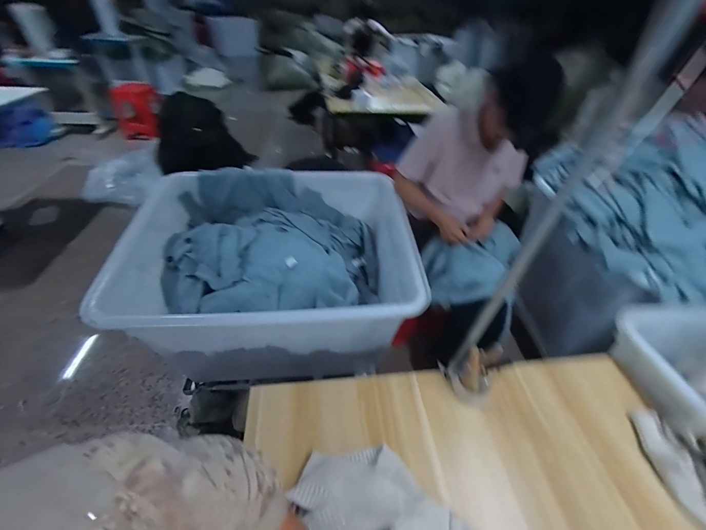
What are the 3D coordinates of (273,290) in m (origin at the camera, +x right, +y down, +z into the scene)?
(-0.284, 0.091, 1.075)

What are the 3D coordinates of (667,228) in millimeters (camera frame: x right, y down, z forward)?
(991, -114, 944)

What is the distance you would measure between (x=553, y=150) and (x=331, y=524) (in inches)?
60.92

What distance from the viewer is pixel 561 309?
1.35 m

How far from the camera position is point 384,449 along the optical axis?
62.7 centimetres

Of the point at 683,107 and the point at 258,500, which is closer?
the point at 258,500

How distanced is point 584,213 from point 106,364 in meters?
2.26

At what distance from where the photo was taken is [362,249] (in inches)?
55.14

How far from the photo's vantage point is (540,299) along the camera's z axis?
1.44m

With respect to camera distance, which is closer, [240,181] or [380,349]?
[380,349]

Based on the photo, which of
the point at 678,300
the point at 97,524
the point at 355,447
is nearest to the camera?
the point at 97,524

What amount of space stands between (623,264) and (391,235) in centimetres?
79.1

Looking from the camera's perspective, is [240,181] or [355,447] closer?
[355,447]

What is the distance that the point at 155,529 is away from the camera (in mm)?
188

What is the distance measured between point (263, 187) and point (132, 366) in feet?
3.61

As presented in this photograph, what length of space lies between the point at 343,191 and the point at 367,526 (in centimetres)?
116.3

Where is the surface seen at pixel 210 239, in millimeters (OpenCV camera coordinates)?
(-571, -102, 1202)

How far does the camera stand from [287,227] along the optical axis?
129.3cm

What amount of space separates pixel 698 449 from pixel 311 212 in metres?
1.34

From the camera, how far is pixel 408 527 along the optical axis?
0.49 metres

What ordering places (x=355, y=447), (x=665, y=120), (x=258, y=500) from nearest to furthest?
(x=258, y=500)
(x=355, y=447)
(x=665, y=120)

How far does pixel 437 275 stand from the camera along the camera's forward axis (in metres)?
1.23

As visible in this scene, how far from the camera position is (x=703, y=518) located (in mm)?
563
